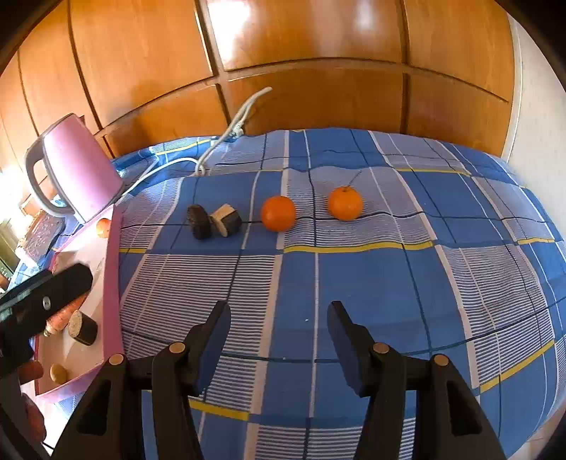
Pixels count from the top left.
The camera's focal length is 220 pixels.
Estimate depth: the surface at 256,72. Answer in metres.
Approximately 0.324 m.
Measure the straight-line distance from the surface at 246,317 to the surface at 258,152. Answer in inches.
Approximately 11.9 in.
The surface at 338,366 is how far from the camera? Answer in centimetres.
Approximately 13.3 cm.
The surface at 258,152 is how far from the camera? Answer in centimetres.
Approximately 36.7 cm.
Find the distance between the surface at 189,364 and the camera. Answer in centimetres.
Approximately 6.7 cm.
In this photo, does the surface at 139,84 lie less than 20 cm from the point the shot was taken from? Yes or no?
No.
